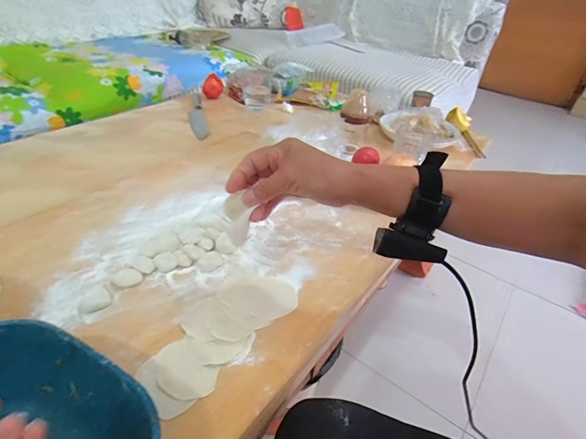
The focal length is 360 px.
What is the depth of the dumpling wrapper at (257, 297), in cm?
44.5
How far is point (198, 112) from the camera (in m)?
0.939
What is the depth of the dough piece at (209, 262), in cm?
48.7
